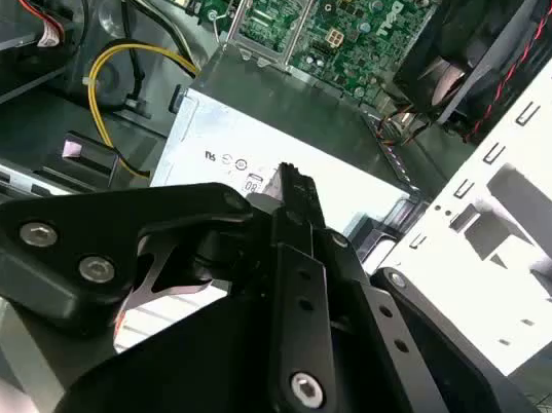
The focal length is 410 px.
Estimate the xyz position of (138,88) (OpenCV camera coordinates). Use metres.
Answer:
(-0.120, -0.102, 0.351)

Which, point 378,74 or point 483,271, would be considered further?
point 483,271

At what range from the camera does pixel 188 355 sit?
69 mm

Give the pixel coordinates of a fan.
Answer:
[487, 45]

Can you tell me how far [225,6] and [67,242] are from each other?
0.286m

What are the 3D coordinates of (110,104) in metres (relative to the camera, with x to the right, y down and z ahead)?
(-0.148, -0.091, 0.358)

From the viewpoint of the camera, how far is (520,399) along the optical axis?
88 millimetres

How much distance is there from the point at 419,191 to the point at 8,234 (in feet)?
0.702

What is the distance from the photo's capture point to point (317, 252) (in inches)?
4.83

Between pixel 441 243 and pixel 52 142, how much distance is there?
15.00 inches

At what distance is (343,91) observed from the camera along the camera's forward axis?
348 millimetres

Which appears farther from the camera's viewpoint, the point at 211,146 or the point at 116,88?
the point at 116,88

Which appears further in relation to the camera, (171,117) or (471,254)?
(471,254)

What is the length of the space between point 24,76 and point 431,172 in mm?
279

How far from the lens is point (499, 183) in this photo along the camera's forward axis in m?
0.395

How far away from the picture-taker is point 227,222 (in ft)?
0.359

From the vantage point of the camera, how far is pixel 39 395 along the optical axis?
0.219 ft

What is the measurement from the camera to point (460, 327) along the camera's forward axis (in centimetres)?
50.3
